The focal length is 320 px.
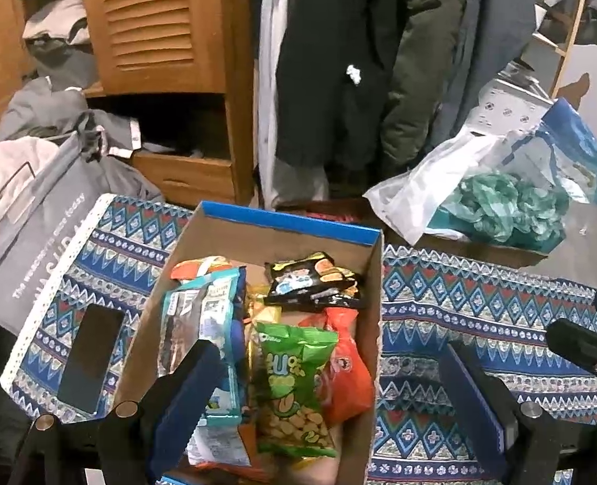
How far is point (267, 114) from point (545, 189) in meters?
0.597

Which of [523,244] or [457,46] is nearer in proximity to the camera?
[457,46]

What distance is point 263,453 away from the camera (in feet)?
0.878

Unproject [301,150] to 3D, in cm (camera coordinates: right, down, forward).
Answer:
(0.4, -18.0, 61.3)

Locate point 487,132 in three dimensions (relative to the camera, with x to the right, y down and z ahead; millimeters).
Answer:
(482, -292, 693)

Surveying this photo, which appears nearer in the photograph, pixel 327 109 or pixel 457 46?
pixel 457 46

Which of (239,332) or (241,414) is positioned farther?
(239,332)

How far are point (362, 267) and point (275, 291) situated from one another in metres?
0.140

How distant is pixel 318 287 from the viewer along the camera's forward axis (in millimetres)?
326

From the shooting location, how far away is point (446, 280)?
17.04 inches

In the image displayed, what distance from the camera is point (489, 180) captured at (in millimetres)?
523

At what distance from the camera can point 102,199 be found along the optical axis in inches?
20.57

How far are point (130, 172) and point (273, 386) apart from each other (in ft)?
2.777

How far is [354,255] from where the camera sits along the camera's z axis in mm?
401

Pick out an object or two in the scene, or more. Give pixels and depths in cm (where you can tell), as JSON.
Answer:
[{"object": "grey laundry bag", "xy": [15, 228]}, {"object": "black phone", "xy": [89, 358], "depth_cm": 35.9}, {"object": "light blue pack", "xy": [206, 321], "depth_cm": 27.5}, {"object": "wooden wardrobe", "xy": [162, 7], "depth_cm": 50.8}, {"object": "cardboard box", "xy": [203, 237], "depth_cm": 41.1}, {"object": "blue patterned cloth", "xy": [460, 321], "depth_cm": 40.1}]

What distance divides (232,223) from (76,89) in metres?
0.704

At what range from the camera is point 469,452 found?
0.291 meters

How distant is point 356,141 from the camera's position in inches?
23.94
